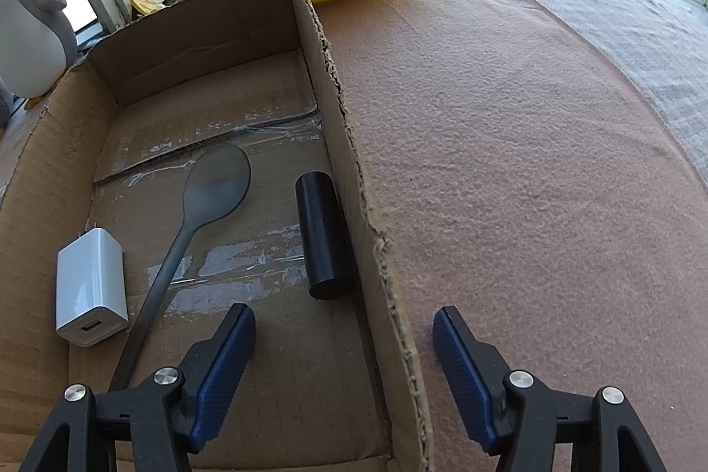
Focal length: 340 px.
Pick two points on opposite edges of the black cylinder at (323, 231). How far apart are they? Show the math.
Physical span: about 5.2 cm
Opposite edges: (315, 171), (334, 298)
Apparent span = sqrt((334 - 315)^2 + (298 - 171)^2) = 128 px
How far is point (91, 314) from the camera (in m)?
0.108
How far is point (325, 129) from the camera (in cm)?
15.3
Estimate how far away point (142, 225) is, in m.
0.154
